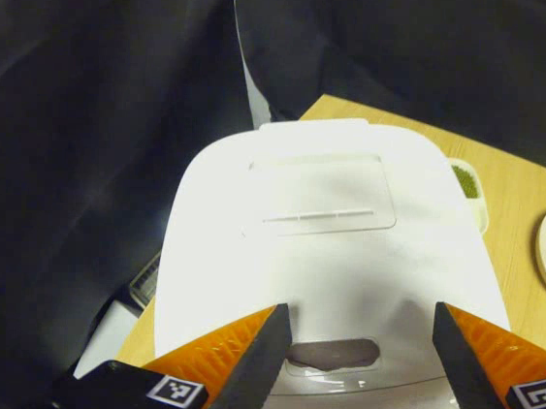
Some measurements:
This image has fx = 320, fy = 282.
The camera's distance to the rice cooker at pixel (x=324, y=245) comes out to 23 cm.
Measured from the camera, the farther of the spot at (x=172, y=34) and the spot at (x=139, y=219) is the spot at (x=139, y=219).
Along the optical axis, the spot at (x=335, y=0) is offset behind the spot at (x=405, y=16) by 8 cm.
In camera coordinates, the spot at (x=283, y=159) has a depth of 29 cm.
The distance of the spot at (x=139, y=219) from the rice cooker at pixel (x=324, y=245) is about 72 cm.
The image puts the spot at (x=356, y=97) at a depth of 69 cm.
